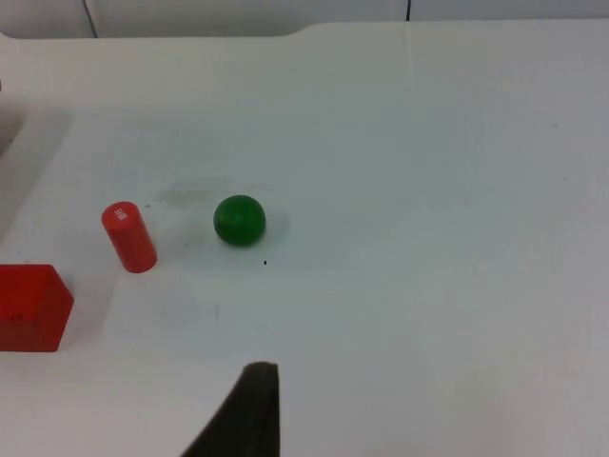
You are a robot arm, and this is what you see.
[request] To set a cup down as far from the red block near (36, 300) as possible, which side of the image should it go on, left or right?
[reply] Right
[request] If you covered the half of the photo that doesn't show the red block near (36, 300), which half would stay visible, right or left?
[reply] Left
